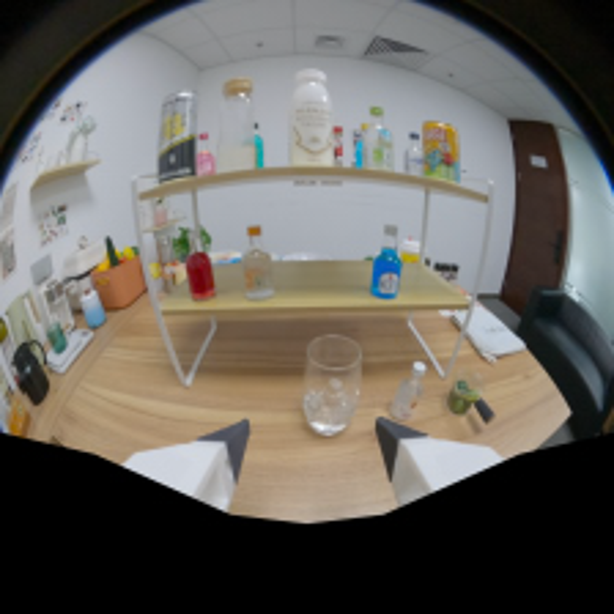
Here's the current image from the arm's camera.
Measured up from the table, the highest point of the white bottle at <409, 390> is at 10 centimeters.
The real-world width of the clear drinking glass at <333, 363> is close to 6 centimeters.
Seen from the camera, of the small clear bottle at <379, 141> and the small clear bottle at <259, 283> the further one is the small clear bottle at <259, 283>.
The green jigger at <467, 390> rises 6 centimeters from the table.
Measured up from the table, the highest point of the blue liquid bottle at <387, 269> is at 25 centimeters.
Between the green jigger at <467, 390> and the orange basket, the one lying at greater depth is the orange basket.
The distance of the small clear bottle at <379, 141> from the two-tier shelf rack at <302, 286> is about 23 centimeters.
